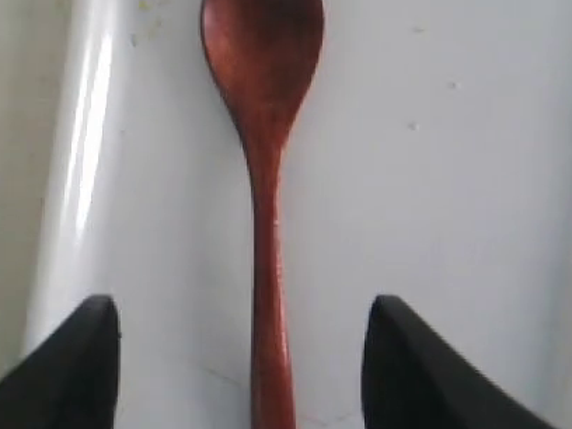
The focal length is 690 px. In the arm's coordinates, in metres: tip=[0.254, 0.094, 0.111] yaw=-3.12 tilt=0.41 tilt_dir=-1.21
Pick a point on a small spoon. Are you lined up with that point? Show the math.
Small spoon: at (268, 212)
Spot straight below the gripper: (288, 269)
Gap right in the picture: about -0.007 m
Gap up in the picture: about 0.019 m
Picture right, in the arm's axes = (cos(yaw), sin(yaw)) = (cos(-3.12), sin(-3.12)) = (-1.000, -0.022)
Picture up, in the arm's axes = (-sin(yaw), cos(yaw)) = (0.022, -1.000)
Move = gap right * picture right + gap up * picture up = -0.007 * (-1.000, -0.022) + 0.019 * (0.022, -1.000) = (0.007, -0.019) m
New position = tip + move = (0.254, 0.094) + (0.007, -0.019) = (0.261, 0.075) m
Length of the move = sqrt(0.007^2 + (-0.019)^2) = 0.02025 m
Lined up (within 0.02 m)? 0.02025 >= 0.02, so no
